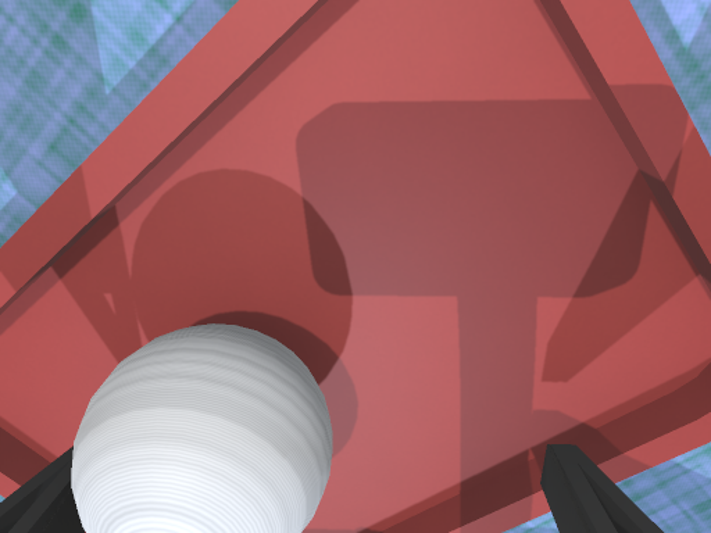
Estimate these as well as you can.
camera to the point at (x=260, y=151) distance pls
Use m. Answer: 0.084 meters
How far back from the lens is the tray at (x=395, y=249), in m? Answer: 0.091 meters
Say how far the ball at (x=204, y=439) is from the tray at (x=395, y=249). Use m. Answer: 0.046 meters
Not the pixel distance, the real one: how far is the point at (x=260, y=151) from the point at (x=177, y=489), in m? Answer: 0.054 meters
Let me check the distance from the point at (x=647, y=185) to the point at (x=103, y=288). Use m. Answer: 0.104 meters
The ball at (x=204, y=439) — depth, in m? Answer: 0.066 meters
